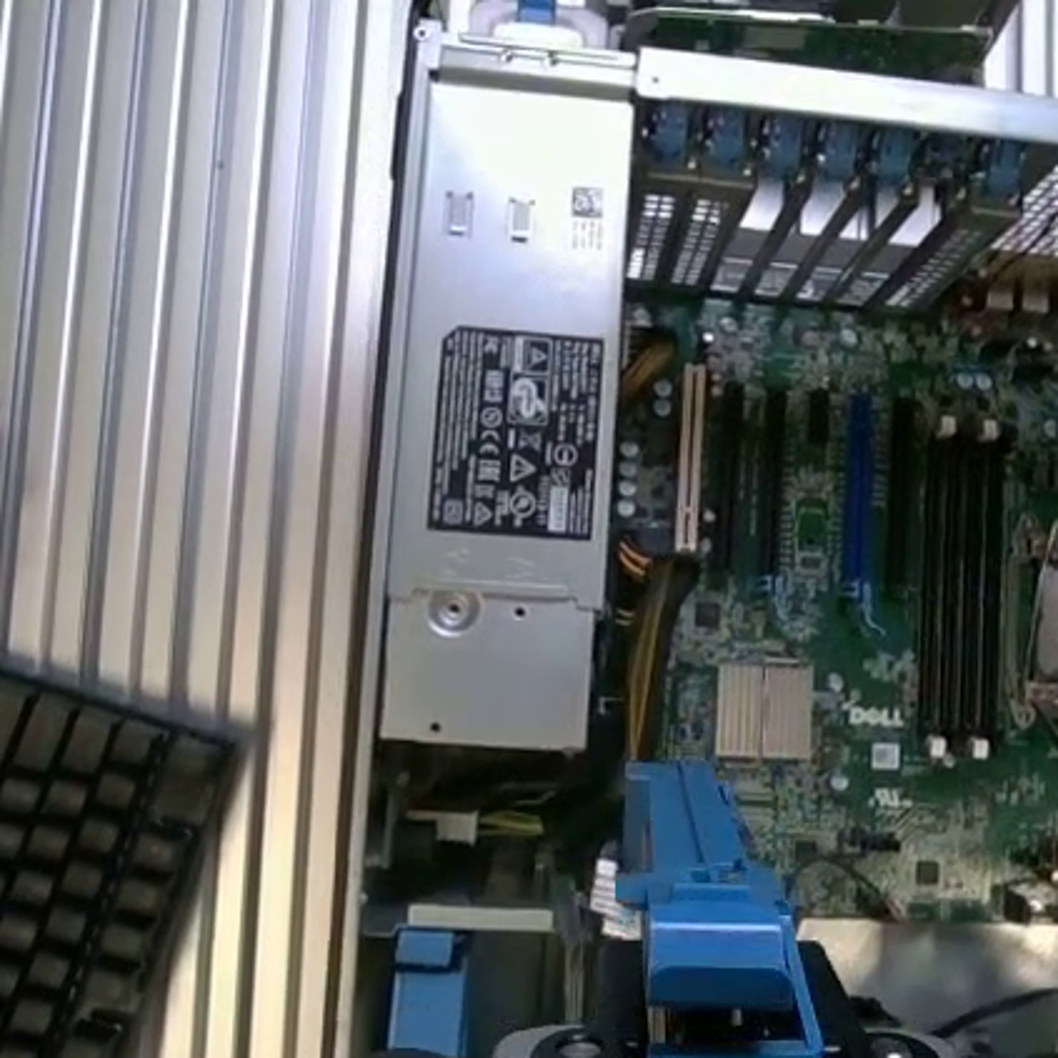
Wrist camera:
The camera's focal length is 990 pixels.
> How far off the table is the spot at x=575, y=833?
Approximately 7.4 centimeters
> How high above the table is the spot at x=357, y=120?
Approximately 0.0 centimeters
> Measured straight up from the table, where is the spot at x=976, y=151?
Approximately 14.2 centimeters
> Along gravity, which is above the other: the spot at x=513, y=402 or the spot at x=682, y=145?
The spot at x=513, y=402
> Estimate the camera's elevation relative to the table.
Approximately 46.3 centimeters
